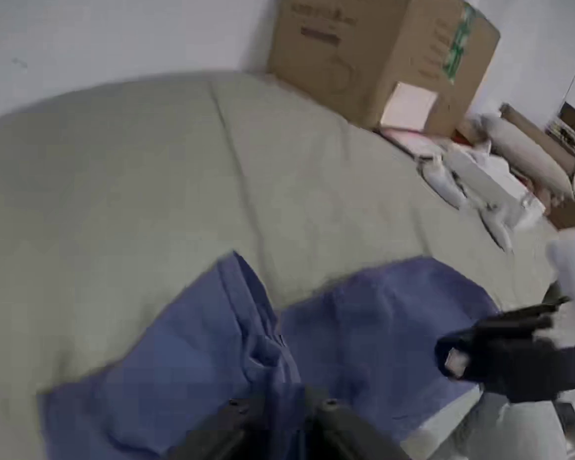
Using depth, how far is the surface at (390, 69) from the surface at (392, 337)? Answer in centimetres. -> 66.7 cm
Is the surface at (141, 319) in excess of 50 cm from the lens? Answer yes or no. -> no
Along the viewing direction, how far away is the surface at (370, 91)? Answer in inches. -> 26.9 in
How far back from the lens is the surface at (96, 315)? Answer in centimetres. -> 22.2 cm
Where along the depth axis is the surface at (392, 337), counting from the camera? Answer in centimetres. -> 22.8 cm
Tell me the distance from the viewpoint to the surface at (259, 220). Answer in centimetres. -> 36.3 cm
